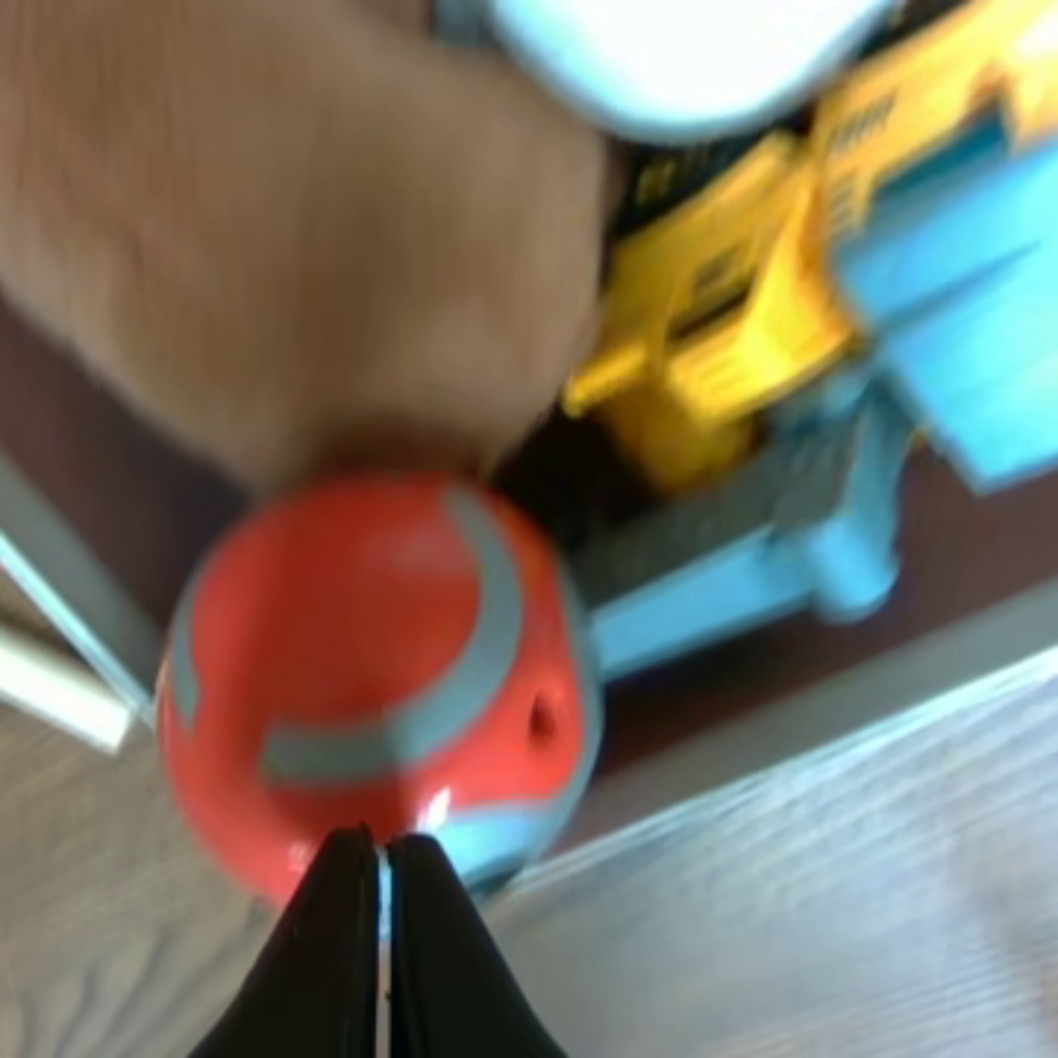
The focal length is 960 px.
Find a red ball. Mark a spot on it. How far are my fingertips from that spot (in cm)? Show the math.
Where the fingertips would meet: pixel (379, 868), depth ≈ 9.5 cm
Red ball: pixel (377, 677), depth ≈ 11.3 cm
Ahead = object depth − fingertip depth = 11.3 − 9.5 = 1.8 cm
Right of the fingertips ≈ 0.0 cm
Down from the fingertips ≈ -1.6 cm
Straight-line distance = √(ahead² + right² + down²) = √(1.8² + 0.0² + (-1.6)²) = 2.4 cm
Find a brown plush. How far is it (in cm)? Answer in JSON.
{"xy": [268, 192], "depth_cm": 11.3}
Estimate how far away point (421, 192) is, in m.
0.12
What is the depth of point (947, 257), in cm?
11.4
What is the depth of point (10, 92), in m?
0.12
